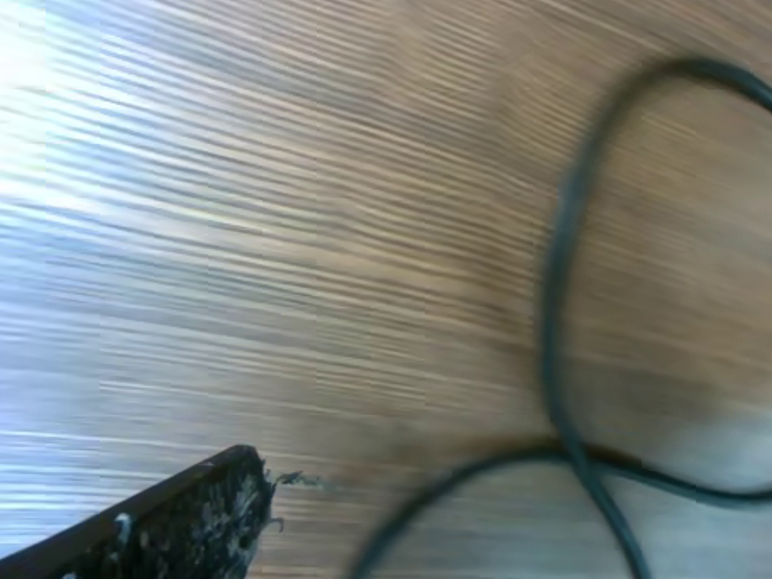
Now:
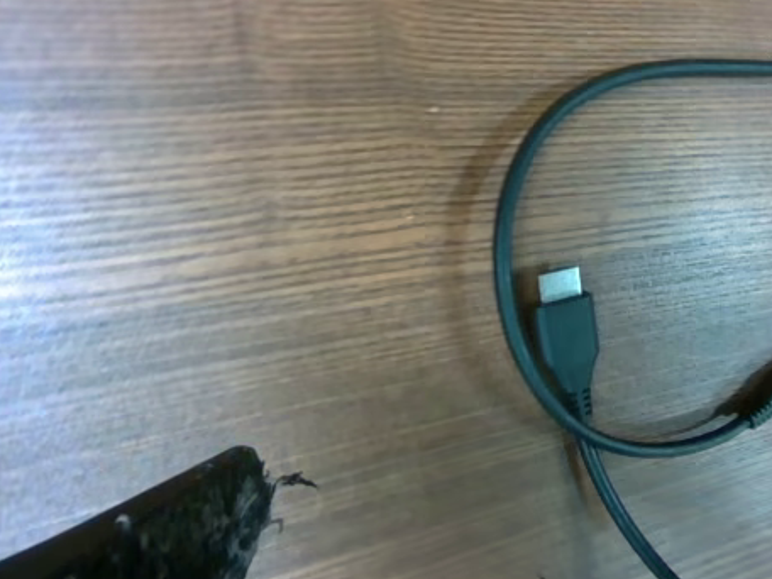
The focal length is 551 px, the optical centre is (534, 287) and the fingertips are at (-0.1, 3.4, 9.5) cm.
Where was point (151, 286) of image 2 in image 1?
[210, 246]
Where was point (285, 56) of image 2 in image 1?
[414, 91]
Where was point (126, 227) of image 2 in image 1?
[210, 185]
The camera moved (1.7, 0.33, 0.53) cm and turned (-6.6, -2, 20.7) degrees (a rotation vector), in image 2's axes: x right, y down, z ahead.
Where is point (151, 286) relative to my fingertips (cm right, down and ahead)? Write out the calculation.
Match in image 1: (210, 246)
Lens distortion: small
Corrected for the turn = (210, 246) rotated by (6.6, 2, -20.7) degrees = (229, 297)
Disparity in x = 229 - 151 = 78 px
Pixels from centre = 229 - 534 = -305 px
Depth = (focal length * move right - pixels from centre * move ahead) / disparity = (551 * 1.7 - (-305) * 0.53) / 78 = (936.7 - (-161.65)) / 78 = 1098.35 / 78 = 14.1 cm
Right of the camera = (x - centre x) * depth / focal length = (151 - 534) * 14.1 / 551 = -9.8 cm
Down from the camera = (y - centre y) * depth / focal length = (286 - 287) * 14.1 / 551 = 0.0 cm
From the fingertips = (right, down, depth) - fingertips = (-9.8, 0.0, 14.1) - (-0.1, 3.4, 9.5) = (-9.7, -3.4, 4.6) cm
Between the fingers? no
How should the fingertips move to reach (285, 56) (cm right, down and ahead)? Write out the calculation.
Match in image 1: (414, 91)
Lens distortion: small
Corrected for the turn = (414, 91) rotated by (6.6, 2, -20.7) degrees = (354, 75)
Disparity in x = 354 - 285 = 69 px
Pixels from centre = 354 - 534 = -180 px
Depth = (focal length * move right - pixels from centre * move ahead) / disparity = (551 * 1.7 - (-180) * 0.53) / 69 = (936.7 - (-95.4)) / 69 = 1032.1 / 69 = 15.0 cm
Right of the camera = (x - centre x) * depth / focal length = (285 - 534) * 15.0 / 551 = -6.8 cm
Down from the camera = (y - centre y) * depth / focal length = (56 - 287) * 15.0 / 551 = -6.3 cm
From the fingertips = (right, down, depth) - fingertips = (-6.8, -6.3, 15.0) - (-0.1, 3.4, 9.5) = (-6.7, -9.7, 5.5) cm
Between the fingers? no
